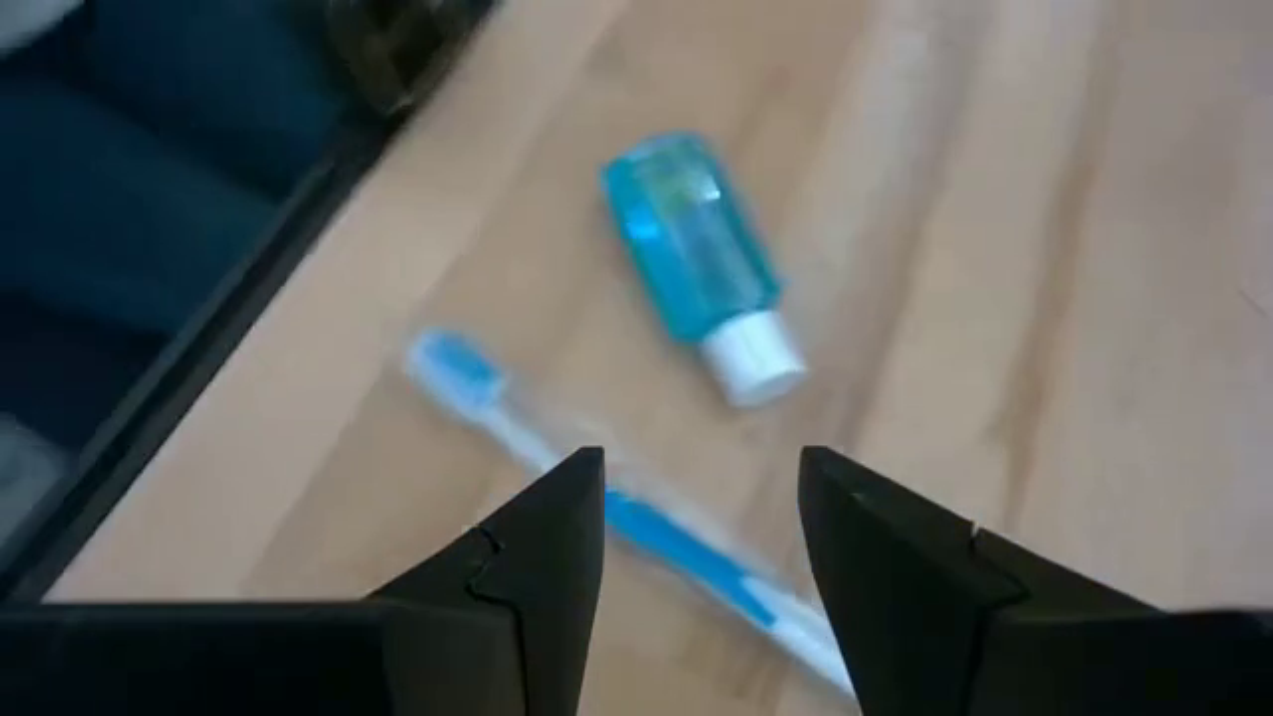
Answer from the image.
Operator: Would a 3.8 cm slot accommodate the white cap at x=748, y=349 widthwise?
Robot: yes
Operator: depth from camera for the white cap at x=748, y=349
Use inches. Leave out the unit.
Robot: 7.0
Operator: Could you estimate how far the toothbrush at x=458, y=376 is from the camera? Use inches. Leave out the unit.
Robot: 7.1
